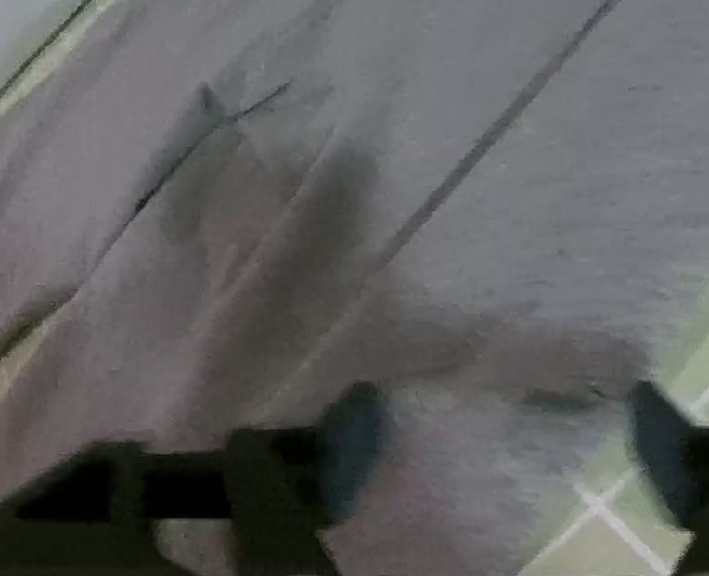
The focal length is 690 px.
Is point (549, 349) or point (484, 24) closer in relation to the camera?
point (549, 349)

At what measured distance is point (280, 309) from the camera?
0.27 m

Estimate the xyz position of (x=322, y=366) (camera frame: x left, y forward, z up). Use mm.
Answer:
(12, 252, -29)

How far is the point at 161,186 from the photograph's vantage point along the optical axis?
1.121 ft

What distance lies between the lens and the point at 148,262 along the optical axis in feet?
1.06

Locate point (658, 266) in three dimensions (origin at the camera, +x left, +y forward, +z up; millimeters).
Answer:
(-98, 209, 6)

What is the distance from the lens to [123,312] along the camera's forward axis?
12.57 inches

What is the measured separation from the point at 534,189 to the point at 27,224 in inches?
13.34

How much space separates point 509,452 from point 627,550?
1.90 inches

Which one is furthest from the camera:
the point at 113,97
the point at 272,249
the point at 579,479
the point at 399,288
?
the point at 113,97

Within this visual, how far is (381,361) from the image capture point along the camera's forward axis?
0.790ft

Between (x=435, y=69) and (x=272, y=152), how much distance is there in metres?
0.08

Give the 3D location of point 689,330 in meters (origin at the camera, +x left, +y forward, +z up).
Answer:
(-0.104, 0.200, -0.015)

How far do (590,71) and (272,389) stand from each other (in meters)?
0.18

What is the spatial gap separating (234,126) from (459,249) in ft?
0.47

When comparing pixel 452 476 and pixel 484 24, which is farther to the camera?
pixel 484 24

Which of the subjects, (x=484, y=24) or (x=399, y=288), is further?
(x=484, y=24)

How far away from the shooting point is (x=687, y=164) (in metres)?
0.22

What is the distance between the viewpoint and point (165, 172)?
0.35 m

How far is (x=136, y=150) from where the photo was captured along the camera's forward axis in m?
0.39

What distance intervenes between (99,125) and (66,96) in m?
0.07

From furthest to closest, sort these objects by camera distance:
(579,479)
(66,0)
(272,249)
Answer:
(66,0) → (272,249) → (579,479)

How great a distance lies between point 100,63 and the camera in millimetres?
468
